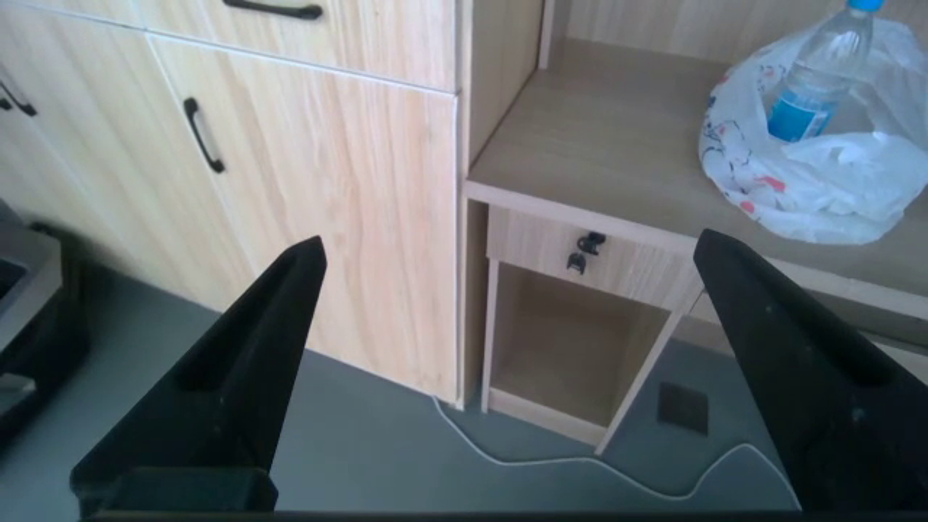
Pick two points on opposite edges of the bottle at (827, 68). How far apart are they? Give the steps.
Physical span: about 6.4 cm
Endpoints: (799, 52), (853, 83)
Apparent span = sqrt((853 - 799)^2 + (83 - 52)^2) = 62 px
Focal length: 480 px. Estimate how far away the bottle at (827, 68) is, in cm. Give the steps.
Depth = focal length * physical span / apparent span = 480 * 6.4 / 62 = 49.5 cm
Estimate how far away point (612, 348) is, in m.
1.068
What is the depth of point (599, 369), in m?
1.040
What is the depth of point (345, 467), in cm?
101.4
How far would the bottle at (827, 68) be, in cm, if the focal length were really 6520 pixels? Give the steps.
Depth = focal length * physical span / apparent span = 6520 * 6.4 / 62 = 673.0 cm
